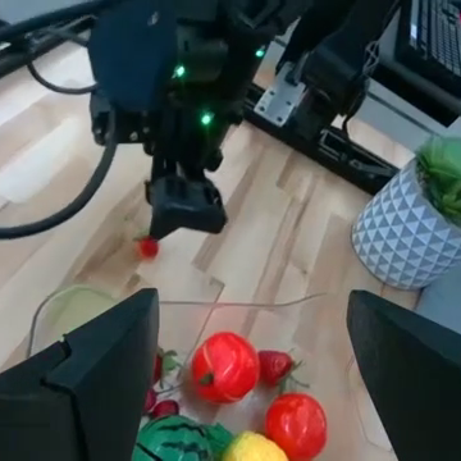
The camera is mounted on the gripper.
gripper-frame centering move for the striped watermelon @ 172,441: 4.2 cm left / 17.5 cm down
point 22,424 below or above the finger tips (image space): below
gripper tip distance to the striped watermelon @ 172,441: 21.7 cm
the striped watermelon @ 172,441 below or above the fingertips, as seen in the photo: below
